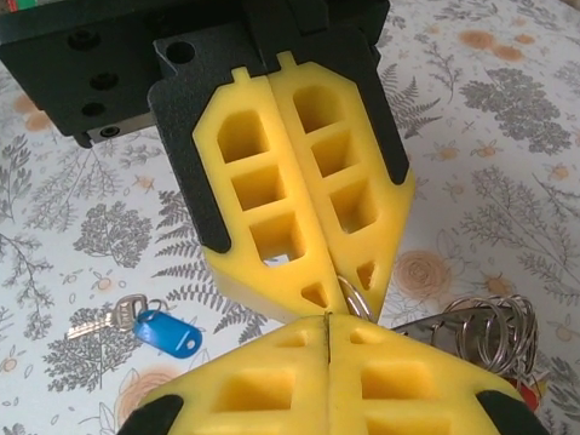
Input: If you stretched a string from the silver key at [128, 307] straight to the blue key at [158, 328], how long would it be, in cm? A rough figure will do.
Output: They're about 3 cm apart.
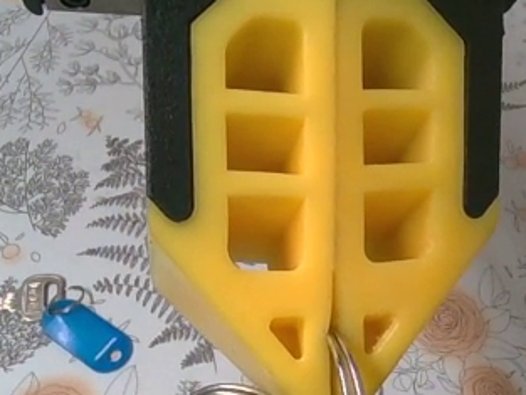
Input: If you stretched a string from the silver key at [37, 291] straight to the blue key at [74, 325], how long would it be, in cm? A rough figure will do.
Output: They're about 3 cm apart.
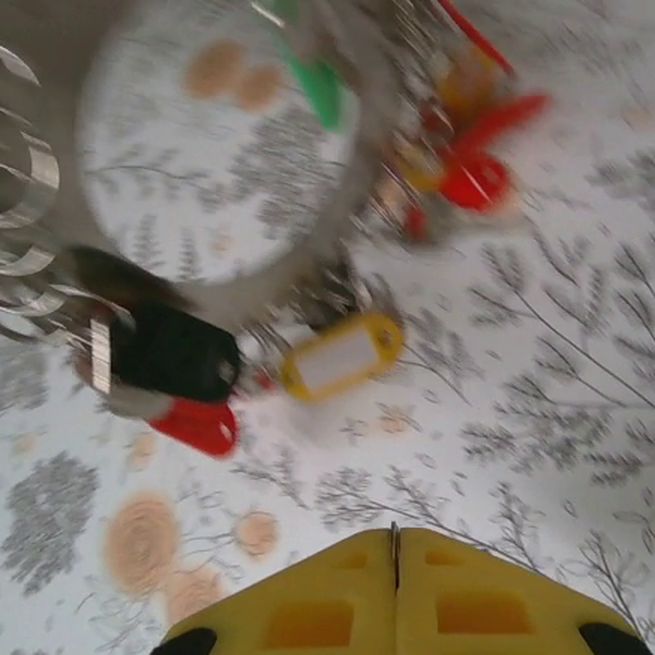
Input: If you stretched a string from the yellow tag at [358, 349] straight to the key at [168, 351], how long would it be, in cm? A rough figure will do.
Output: They're about 8 cm apart.
